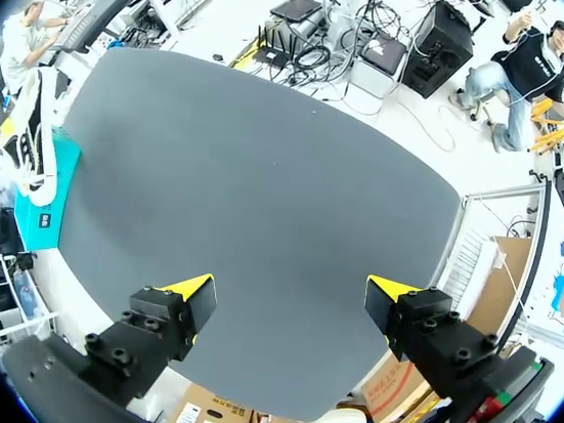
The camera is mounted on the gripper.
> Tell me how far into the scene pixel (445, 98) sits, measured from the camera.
1091 mm
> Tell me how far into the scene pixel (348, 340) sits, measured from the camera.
361 mm
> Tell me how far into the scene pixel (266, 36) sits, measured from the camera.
954 mm
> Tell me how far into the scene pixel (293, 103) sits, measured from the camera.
369 mm
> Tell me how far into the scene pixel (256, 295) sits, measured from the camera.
371 mm
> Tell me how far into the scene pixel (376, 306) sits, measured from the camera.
95 mm
